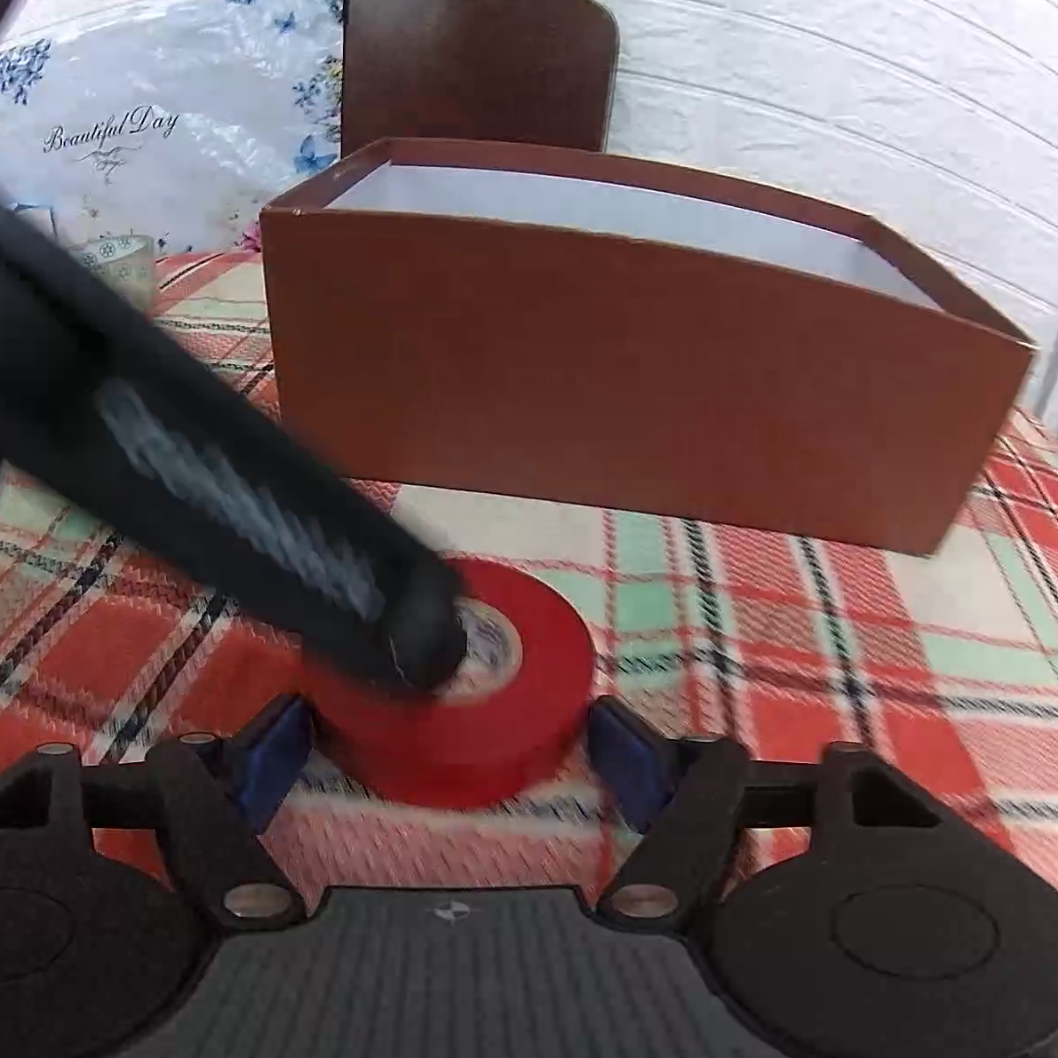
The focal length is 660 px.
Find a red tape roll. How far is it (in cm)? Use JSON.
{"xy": [507, 721], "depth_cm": 12.5}
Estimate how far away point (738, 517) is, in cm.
23.5
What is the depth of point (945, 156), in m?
0.356
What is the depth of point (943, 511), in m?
0.213
